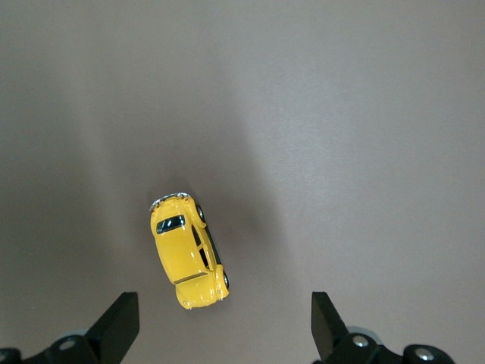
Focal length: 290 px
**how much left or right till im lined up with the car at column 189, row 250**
37 mm to the left

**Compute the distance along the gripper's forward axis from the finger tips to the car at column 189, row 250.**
85 mm

